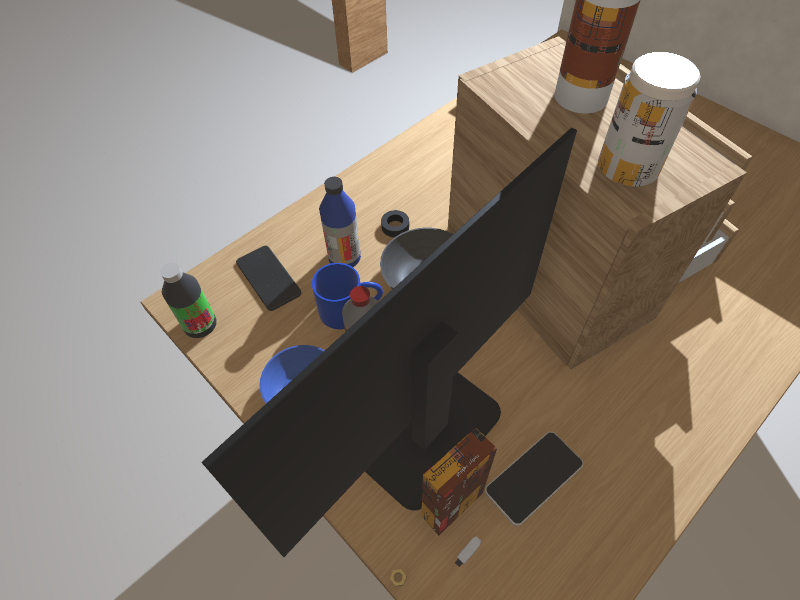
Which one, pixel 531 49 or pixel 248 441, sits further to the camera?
pixel 531 49

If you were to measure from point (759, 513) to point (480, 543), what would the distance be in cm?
131.6

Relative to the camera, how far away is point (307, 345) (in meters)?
0.962

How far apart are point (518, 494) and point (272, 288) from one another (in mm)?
551

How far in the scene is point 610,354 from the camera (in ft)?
3.225

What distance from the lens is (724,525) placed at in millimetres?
1677

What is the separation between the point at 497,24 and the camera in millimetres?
3195

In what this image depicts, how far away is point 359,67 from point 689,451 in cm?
260.4

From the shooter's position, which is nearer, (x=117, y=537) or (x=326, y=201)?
(x=326, y=201)

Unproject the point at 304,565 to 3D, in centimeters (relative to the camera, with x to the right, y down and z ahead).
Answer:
(-26.8, 74.5, 163.7)

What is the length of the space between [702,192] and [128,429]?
5.873 feet

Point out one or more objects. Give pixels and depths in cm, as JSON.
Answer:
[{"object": "jar", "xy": [648, 118], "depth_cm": 64.6}, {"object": "bottle", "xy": [187, 301], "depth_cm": 93.4}]

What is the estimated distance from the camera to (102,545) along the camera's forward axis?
167.8cm

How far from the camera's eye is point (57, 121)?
2.786 m

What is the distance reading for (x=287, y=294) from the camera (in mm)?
1057

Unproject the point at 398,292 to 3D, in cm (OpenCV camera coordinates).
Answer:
(-0.1, -0.7, 55.9)

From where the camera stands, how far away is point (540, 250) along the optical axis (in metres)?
0.861

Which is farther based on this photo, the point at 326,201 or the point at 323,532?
the point at 323,532
